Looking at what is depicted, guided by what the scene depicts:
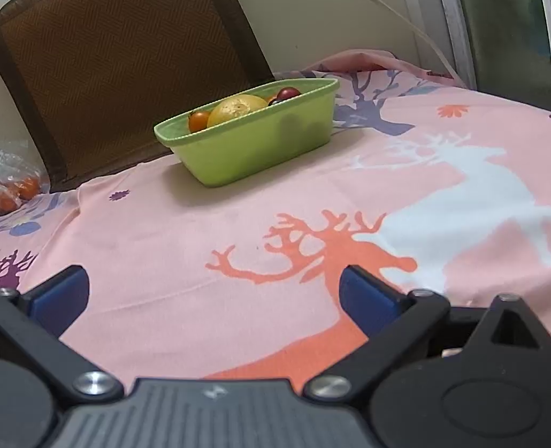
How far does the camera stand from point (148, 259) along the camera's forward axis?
0.869 feet

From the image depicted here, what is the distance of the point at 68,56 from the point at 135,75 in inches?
4.46

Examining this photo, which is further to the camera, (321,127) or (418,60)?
(418,60)

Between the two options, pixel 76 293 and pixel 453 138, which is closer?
pixel 76 293

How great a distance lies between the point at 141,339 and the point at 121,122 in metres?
0.46

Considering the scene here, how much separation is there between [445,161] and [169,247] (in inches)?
8.01

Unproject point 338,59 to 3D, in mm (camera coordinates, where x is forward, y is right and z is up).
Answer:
(574, 103, 248)

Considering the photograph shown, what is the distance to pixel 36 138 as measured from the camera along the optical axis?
558 mm

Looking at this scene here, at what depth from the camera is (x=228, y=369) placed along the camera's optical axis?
0.17 metres

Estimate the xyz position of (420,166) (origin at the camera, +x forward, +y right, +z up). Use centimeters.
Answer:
(27.0, 10.4, 3.8)

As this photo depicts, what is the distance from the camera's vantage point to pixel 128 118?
0.56 metres

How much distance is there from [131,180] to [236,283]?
28.7cm

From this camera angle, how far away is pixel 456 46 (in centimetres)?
55.9

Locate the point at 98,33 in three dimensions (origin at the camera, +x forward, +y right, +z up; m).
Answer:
(0.500, -0.258, 0.280)

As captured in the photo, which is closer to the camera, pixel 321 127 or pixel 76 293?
pixel 76 293

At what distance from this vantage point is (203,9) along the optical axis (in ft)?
1.68

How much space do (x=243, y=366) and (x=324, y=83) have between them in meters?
0.30

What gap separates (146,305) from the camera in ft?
0.72

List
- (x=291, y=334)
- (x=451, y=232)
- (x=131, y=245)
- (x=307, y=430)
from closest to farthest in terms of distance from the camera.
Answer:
(x=307, y=430) < (x=291, y=334) < (x=451, y=232) < (x=131, y=245)

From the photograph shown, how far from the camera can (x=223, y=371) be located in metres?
0.17

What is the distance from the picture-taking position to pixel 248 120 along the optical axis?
0.32 metres

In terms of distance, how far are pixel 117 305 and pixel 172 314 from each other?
42 millimetres

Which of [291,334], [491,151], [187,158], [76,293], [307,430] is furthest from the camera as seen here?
[187,158]
